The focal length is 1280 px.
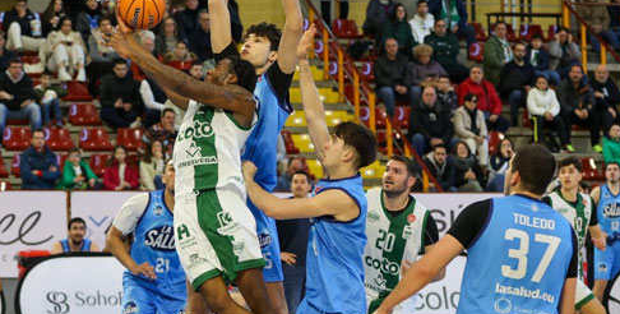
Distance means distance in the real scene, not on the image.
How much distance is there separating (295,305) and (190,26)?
10706 mm

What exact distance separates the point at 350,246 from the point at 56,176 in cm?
1052

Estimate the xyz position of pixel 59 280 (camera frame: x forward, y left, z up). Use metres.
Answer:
(13.93, 2.74, -1.35)

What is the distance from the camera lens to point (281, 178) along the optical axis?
1706 cm

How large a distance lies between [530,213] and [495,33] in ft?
54.3

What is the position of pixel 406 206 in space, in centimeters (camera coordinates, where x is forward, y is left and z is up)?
(862, -65, -33)

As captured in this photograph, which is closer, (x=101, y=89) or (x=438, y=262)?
(x=438, y=262)

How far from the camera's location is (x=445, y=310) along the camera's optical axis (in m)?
14.1

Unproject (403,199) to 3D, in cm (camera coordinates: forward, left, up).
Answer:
(864, -63, -29)

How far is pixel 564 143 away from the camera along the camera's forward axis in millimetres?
20800

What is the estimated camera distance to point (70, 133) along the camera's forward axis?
62.9 ft

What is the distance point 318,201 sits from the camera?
7.10 m

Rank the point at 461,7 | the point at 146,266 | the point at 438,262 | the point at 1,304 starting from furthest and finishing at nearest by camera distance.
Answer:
the point at 461,7, the point at 1,304, the point at 146,266, the point at 438,262

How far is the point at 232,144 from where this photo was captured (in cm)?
678

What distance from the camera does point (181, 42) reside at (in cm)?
1997

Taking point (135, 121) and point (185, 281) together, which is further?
point (135, 121)

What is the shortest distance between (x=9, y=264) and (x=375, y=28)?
356 inches

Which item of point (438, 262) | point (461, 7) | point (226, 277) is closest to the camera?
point (438, 262)

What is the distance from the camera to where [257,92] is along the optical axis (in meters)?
7.22

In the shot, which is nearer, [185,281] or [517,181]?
[517,181]

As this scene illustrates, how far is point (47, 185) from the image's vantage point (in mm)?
17198

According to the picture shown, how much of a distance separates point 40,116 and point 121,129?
4.01ft

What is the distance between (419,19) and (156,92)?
17.1 feet
